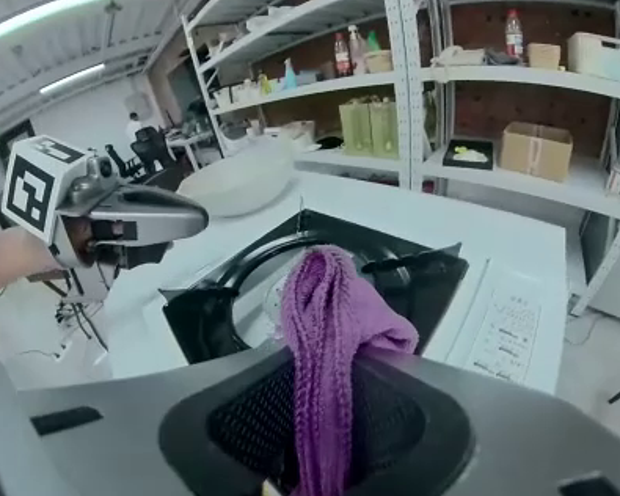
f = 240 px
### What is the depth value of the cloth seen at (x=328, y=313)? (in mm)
Approximately 98 millimetres.

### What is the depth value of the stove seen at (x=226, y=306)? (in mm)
Approximately 211 millimetres.

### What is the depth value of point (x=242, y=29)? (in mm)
Approximately 1815 millimetres.

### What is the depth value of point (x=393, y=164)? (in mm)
Approximately 1102 millimetres.

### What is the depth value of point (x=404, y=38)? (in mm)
Approximately 705 millimetres.

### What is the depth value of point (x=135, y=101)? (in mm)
Approximately 4341 millimetres.

